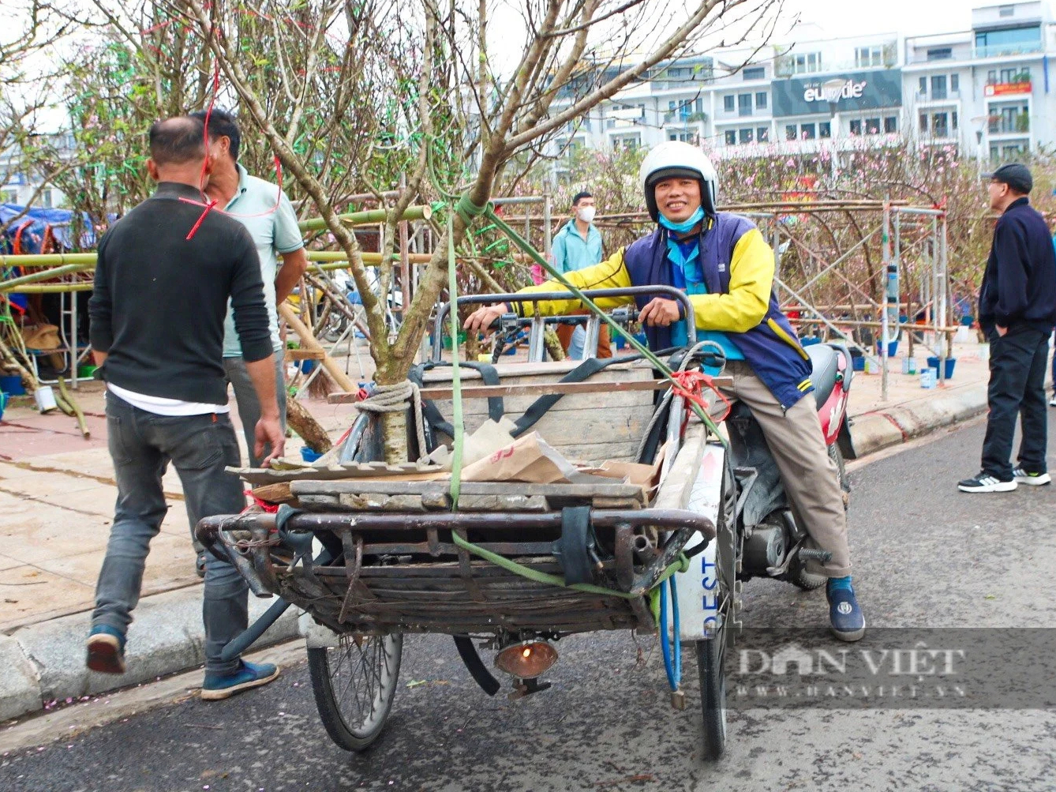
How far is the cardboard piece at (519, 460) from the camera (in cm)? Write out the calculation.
Edges: (462, 469), (578, 472)
Actual size ≈ 27.3 cm
Apparent size = √((578 - 462)² + (472 - 469)²) = 116 px
Focal length ≈ 1130 px
Depth = focal length · actual size / apparent size = 1130 · 27.3 / 116 = 265.9 cm
